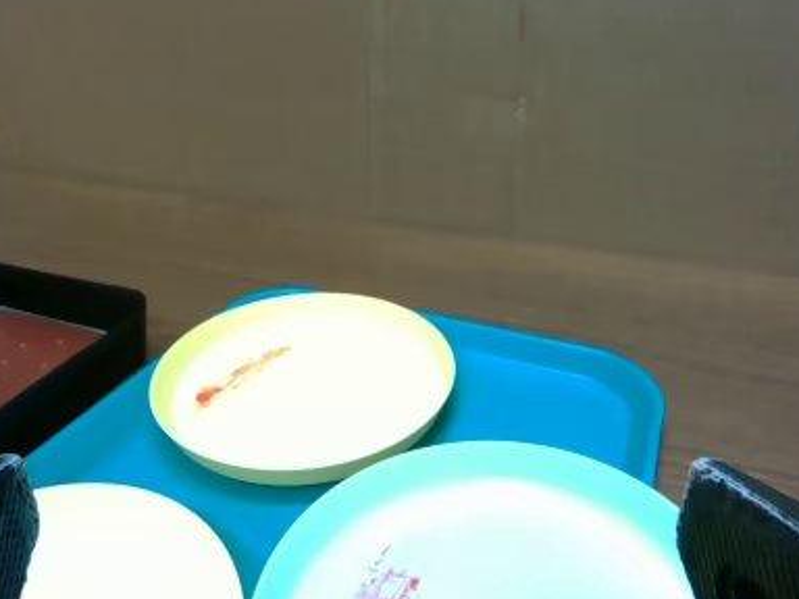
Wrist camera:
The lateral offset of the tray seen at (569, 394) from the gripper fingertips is 0.128 meters right.
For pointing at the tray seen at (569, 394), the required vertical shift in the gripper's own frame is down.
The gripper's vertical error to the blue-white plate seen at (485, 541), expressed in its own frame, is 0.175 meters down.
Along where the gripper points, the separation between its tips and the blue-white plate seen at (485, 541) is 0.149 meters.
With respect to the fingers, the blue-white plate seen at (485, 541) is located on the right.
